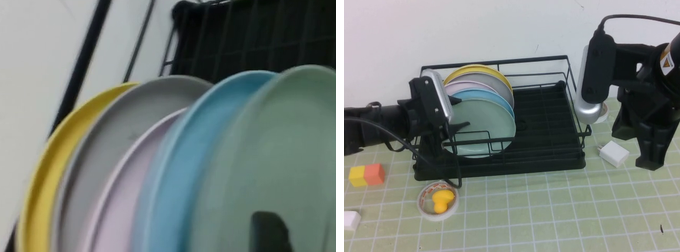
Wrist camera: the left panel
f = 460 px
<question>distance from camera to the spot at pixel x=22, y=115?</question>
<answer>It's roughly 31.5 cm from the lens.</answer>
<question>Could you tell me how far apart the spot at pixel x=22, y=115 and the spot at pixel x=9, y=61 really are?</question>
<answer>The distance is about 3.6 cm.</answer>
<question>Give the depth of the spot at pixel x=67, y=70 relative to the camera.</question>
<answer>About 34.3 cm.</answer>
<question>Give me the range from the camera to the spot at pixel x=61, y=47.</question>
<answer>Depth: 34.0 cm.</answer>
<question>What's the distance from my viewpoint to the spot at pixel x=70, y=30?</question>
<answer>Roughly 34.6 cm.</answer>
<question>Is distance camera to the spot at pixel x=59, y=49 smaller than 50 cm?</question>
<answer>Yep.</answer>
